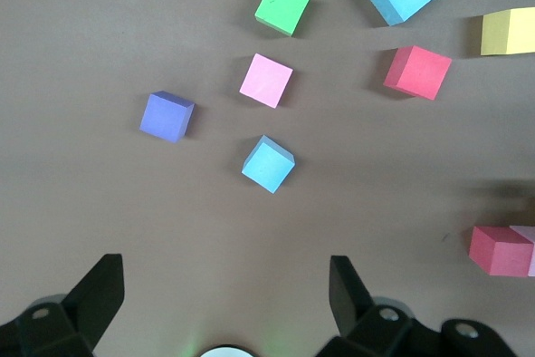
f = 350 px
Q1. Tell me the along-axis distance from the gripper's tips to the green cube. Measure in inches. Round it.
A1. 14 inches.

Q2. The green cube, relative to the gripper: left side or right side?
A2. Hmm, right.

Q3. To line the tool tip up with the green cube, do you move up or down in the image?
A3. Nudge it up.

